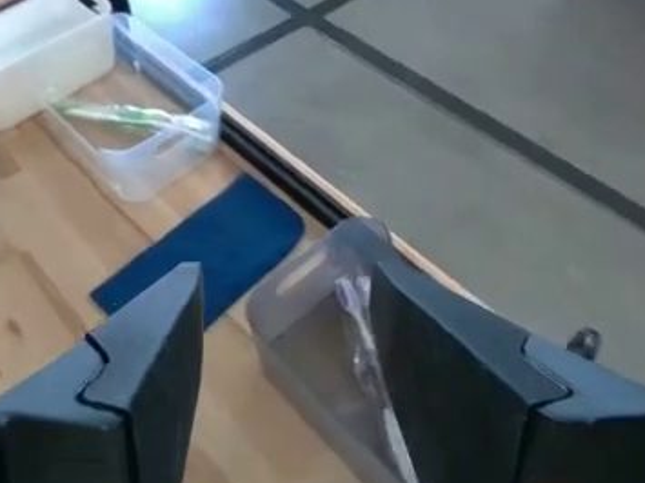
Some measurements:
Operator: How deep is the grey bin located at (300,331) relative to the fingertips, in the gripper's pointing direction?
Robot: 32.7cm from the fingertips.
